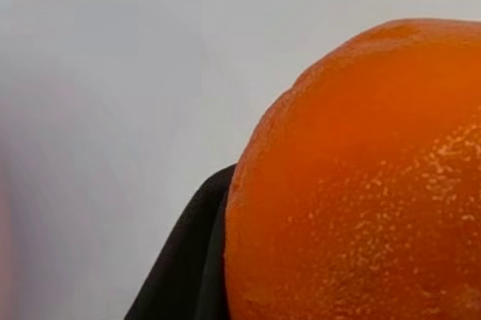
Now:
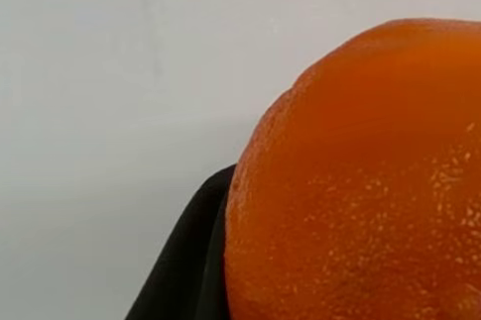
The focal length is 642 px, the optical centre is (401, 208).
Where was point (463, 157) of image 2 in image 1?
moved
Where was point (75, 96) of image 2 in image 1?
out of view
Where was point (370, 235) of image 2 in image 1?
moved
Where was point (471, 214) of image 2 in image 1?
moved
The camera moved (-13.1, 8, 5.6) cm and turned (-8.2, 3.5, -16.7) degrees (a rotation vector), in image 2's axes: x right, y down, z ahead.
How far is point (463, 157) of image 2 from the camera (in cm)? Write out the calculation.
Same point in image 1: it moved, so can't triangulate
Estimated depth ≈ 7.5 cm
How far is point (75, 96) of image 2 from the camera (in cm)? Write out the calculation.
Same point in image 1: out of view, so can't triangulate
Estimated depth ≈ 17.9 cm
